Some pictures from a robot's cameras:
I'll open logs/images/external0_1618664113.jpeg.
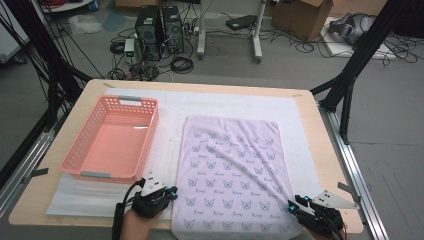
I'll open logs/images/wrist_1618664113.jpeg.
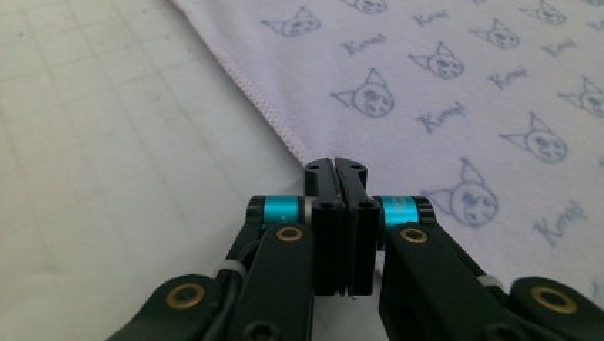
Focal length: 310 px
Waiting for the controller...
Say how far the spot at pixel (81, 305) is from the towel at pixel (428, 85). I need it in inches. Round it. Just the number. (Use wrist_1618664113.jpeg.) 6
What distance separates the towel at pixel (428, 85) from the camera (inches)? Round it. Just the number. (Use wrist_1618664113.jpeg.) 6
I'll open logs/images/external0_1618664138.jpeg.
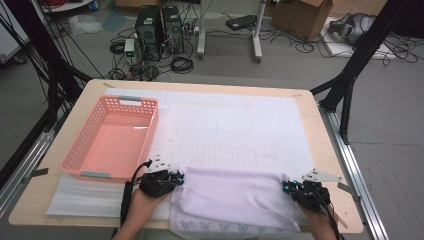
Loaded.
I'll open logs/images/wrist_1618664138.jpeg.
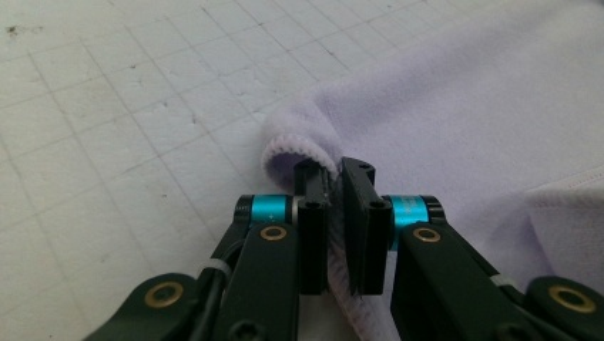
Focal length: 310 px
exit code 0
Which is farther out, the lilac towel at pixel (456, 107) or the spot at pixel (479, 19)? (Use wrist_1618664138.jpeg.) spot at pixel (479, 19)
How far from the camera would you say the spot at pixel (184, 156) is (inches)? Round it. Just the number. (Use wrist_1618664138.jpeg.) 4
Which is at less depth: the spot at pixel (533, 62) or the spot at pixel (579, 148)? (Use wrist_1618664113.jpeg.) spot at pixel (579, 148)
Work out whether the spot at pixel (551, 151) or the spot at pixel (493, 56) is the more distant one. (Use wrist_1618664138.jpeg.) spot at pixel (493, 56)
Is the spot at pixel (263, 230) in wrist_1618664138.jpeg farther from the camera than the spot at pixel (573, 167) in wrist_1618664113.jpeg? No
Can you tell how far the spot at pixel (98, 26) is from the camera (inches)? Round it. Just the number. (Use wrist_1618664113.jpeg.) 6
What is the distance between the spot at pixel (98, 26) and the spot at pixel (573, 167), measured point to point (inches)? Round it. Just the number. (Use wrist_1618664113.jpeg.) 9
